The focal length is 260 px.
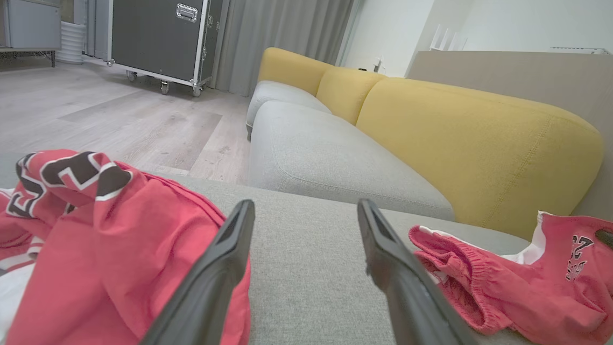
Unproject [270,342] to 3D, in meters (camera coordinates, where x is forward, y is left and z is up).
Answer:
(0.181, 0.026, -0.123)

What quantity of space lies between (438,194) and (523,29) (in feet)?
4.00

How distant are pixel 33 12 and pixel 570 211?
317.4 cm

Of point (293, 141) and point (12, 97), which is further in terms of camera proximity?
point (12, 97)

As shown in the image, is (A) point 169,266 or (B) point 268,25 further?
(B) point 268,25

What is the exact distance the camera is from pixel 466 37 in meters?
1.74

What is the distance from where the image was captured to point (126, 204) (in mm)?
159

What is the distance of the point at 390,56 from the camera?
212.0cm

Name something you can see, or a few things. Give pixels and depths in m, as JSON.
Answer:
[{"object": "black wheeled case", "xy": [159, 30], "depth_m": 2.129}]

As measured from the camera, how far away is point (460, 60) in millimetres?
1402

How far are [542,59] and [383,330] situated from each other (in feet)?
4.13

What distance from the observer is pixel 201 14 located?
2.15m

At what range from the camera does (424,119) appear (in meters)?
1.07

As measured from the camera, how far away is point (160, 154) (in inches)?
49.52

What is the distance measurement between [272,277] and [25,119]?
1640mm

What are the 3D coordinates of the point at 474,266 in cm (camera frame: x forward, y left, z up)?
(26.6, -17.5, -9.8)

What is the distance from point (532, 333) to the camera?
247 millimetres
